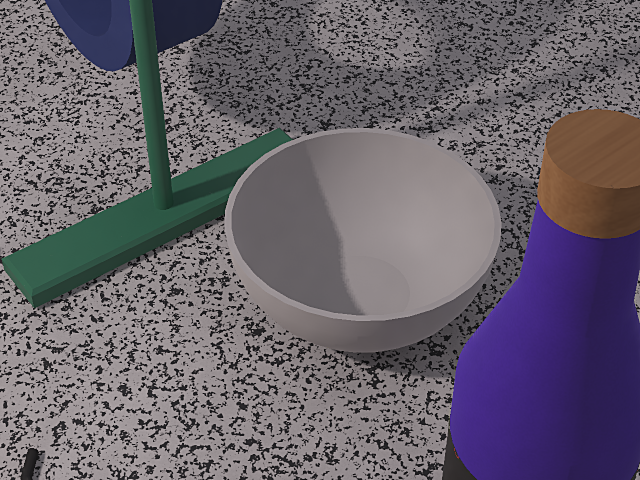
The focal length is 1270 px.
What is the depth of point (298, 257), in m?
0.600
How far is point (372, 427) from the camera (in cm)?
53.9
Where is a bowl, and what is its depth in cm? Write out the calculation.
Pixel: (362, 237)
Opposite edges: (229, 195), (484, 280)
Size in the image = √((484 - 229)² + (280 - 195)²) = 269 px
True size ≈ 12.0 cm
Depth = focal length × true size / size in the image = 1270 × 12.0 / 269 = 56.7 cm
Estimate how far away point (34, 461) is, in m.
0.522
